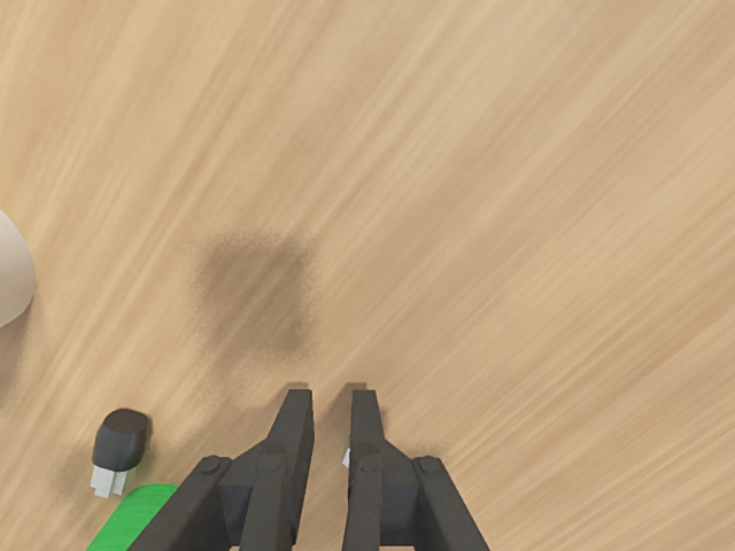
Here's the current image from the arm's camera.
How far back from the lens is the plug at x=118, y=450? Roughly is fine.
~114 mm.
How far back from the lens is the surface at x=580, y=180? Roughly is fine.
~96 mm.
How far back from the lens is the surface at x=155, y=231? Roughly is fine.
~101 mm.
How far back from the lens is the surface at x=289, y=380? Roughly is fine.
~119 mm.
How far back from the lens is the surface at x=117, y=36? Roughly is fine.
~84 mm.
